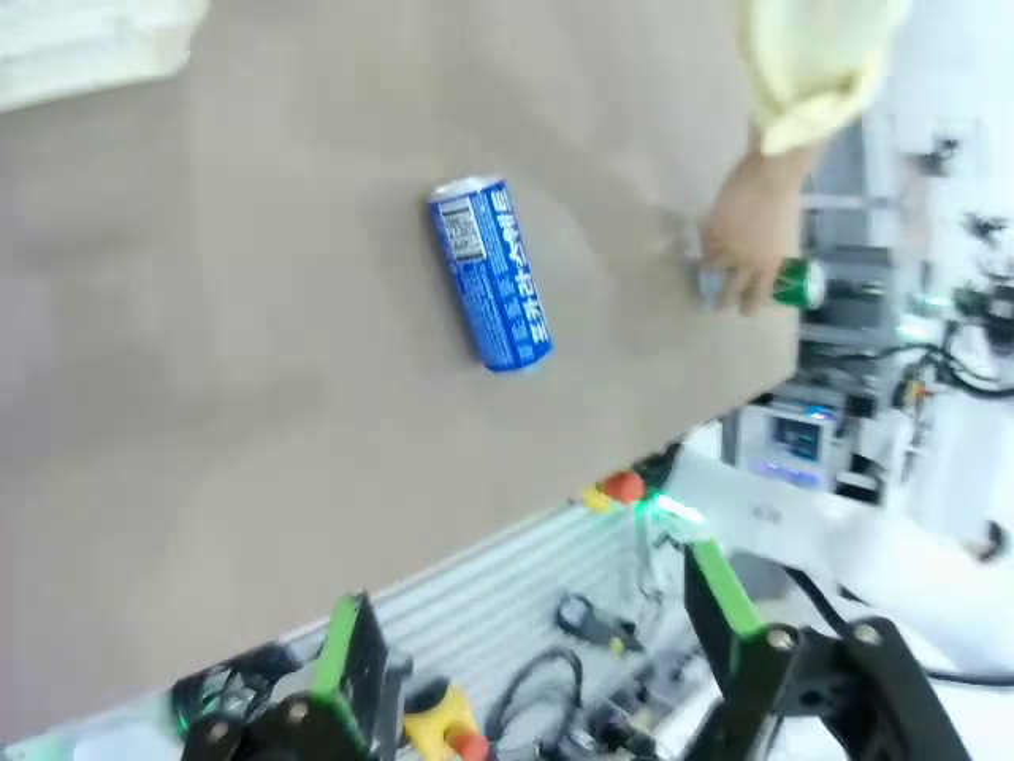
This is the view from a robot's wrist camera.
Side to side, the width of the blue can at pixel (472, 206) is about 5.2 cm.
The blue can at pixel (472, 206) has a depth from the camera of 36.7 cm.
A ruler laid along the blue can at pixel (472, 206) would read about 14.1 cm.
